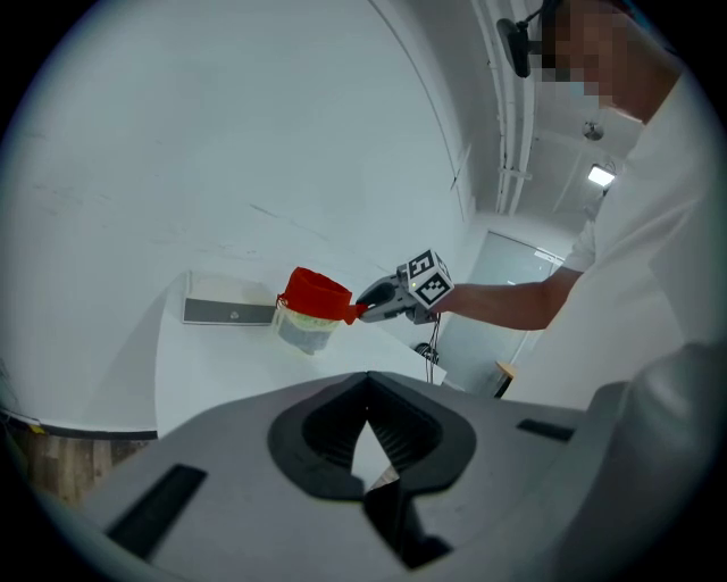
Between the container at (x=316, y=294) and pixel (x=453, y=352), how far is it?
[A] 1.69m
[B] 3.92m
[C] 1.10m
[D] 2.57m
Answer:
D
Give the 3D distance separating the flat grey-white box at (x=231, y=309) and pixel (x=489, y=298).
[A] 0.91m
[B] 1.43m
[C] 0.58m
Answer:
C
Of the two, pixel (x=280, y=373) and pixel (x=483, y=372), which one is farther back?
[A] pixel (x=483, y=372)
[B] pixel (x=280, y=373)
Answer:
A
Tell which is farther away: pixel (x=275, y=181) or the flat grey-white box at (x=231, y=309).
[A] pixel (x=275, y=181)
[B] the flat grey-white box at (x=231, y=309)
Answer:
A
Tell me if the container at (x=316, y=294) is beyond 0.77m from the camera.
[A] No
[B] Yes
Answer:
A
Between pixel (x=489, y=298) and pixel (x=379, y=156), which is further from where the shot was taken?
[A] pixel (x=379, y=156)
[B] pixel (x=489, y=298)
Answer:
A
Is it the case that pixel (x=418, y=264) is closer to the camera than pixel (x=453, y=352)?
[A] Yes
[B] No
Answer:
A
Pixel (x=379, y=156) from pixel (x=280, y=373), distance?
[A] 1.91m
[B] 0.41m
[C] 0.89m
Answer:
C
